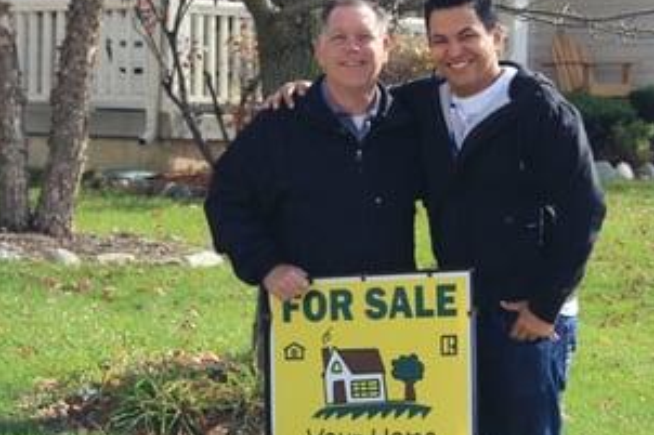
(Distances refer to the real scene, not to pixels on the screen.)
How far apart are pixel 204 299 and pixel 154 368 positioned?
254cm

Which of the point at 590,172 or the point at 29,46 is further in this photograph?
the point at 29,46

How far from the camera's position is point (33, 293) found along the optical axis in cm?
1057

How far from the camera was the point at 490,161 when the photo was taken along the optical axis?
553 cm

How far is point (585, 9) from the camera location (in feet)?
78.6

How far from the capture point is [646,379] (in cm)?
969

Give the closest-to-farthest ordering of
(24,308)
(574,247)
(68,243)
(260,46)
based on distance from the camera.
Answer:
(574,247), (260,46), (24,308), (68,243)

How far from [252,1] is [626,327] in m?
4.58

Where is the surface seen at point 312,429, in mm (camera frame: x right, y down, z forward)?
(-45, 670, 5771)

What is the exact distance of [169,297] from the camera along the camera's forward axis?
35.5 feet

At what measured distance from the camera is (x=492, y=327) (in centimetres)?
561

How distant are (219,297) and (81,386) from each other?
2591 millimetres

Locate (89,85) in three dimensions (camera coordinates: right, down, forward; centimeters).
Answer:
(-167, -93, 1299)

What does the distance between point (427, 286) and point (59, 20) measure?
1369 centimetres

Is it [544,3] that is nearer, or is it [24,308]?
[24,308]

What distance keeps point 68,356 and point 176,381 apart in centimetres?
127

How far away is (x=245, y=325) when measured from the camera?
33.1ft

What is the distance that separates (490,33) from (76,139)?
7652 mm

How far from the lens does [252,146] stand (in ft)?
19.1

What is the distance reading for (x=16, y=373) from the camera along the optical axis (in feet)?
28.5

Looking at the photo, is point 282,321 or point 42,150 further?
point 42,150

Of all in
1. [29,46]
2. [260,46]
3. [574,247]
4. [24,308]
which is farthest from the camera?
[29,46]

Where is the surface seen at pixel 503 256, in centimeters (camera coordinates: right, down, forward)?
(54, 12, 556)
